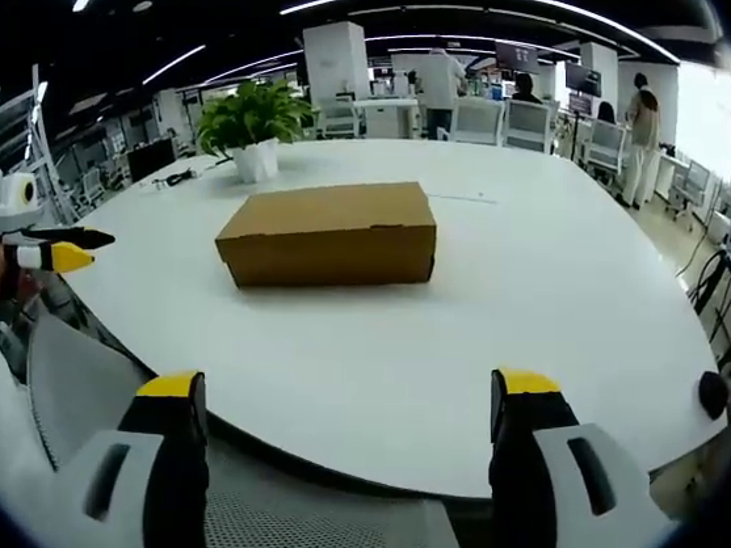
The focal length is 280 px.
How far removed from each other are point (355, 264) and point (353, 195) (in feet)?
0.36

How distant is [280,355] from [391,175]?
0.59m

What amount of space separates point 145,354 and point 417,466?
0.37 m

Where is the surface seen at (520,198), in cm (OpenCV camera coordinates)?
(37.8, -17.4, 57.7)

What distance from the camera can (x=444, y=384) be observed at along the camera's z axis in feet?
0.85

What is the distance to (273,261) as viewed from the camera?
0.37m

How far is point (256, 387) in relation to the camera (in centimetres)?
26.7

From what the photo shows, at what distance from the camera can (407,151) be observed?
0.92 m

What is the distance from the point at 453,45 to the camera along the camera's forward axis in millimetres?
4520

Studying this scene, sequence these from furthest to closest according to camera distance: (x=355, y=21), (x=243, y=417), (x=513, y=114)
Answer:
(x=355, y=21) → (x=513, y=114) → (x=243, y=417)

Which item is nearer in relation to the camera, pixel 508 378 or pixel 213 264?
pixel 508 378

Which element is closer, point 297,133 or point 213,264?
point 213,264

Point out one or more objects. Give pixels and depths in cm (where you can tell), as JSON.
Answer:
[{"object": "grey mesh chair", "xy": [95, 390]}, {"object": "table", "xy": [516, 336], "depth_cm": 29.3}]

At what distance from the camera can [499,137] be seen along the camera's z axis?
1.87 meters

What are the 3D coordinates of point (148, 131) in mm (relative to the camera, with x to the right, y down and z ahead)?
(-5256, -3401, 4521)

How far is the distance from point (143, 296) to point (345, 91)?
18.357ft

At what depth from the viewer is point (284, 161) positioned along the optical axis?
3.133 ft

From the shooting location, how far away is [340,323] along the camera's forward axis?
0.34 m
